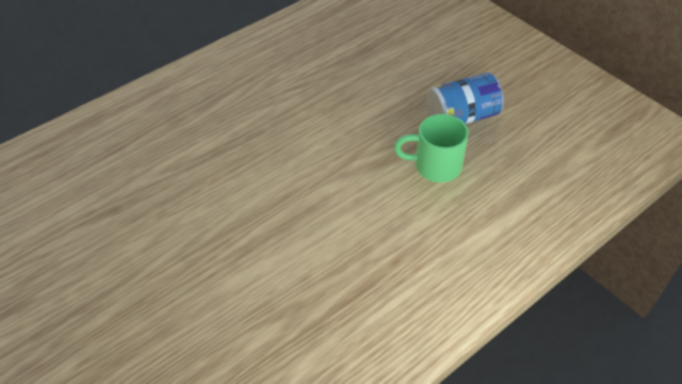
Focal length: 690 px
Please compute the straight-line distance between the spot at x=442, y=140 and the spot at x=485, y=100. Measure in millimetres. 96 mm
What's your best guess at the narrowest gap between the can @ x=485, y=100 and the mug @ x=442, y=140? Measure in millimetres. 22 mm
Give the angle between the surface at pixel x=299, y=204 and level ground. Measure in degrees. 0°
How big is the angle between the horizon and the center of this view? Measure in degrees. 50°
